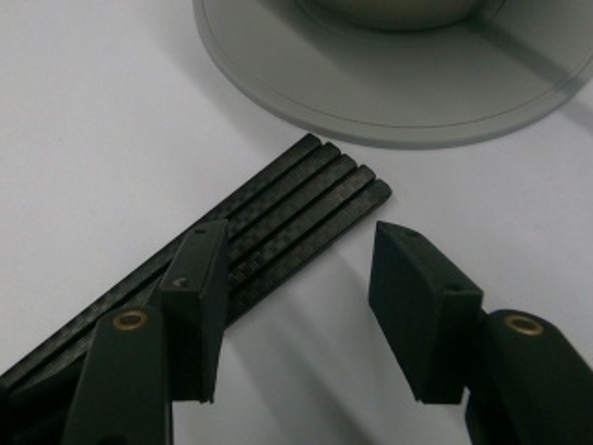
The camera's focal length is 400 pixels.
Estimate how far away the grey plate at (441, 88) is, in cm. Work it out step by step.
Actual size ≈ 12.4 cm
Opposite edges: (227, 74), (592, 74)
Size in the image = 592 - 227 = 365 px
Distance from the camera = focal length · actual size / size in the image = 400 · 12.4 / 365 = 13.6 cm
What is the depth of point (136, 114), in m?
0.144
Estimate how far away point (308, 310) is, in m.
0.114
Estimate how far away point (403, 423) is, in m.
0.102
